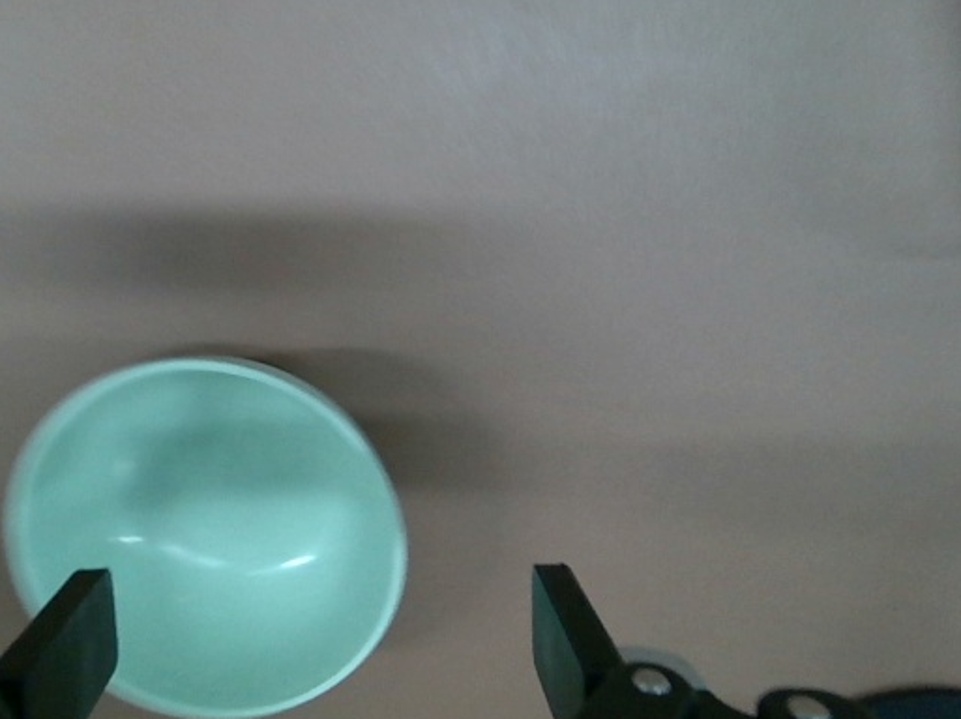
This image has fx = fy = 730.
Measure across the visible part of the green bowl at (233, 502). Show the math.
True size ≈ 14.1 cm
Edge pixels: (67, 398), (351, 670)
Apparent size = √((351 - 67)² + (670 - 398)²) = 393 px
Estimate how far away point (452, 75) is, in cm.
25.6
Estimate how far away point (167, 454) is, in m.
0.29
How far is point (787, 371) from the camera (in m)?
0.28
